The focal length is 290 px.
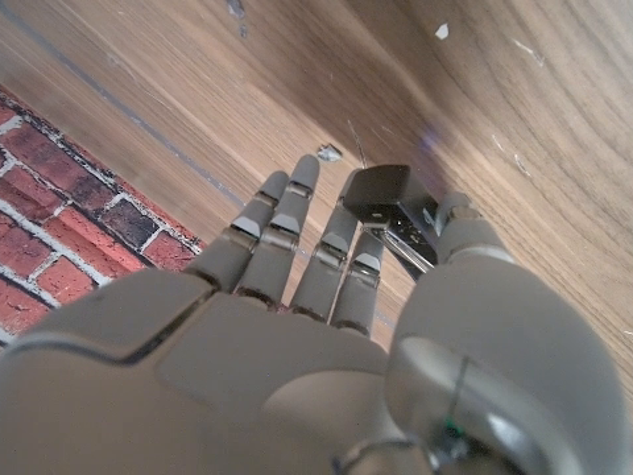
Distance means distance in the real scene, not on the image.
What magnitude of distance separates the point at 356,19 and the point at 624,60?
0.363 feet

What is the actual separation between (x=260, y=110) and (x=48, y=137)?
1.791 feet

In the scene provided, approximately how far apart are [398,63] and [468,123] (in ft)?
0.151

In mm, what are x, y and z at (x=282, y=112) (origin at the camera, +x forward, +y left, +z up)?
(219, 23, 84)

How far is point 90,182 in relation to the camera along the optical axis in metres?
0.570

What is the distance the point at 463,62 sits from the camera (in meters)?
0.132

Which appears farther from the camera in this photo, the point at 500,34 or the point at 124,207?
the point at 124,207

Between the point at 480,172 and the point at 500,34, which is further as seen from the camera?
the point at 480,172

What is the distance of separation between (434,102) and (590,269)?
0.137m

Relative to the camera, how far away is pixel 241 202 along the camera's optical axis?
36.8 centimetres

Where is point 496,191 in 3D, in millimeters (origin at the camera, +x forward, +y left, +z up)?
(167, -108, 25)

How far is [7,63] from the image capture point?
0.453 meters

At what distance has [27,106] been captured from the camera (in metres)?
0.559

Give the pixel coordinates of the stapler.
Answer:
(393, 210)

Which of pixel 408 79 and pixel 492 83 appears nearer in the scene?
pixel 492 83

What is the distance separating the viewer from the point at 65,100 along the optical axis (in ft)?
1.444

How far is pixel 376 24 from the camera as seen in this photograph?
143mm

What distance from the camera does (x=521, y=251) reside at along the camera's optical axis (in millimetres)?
187
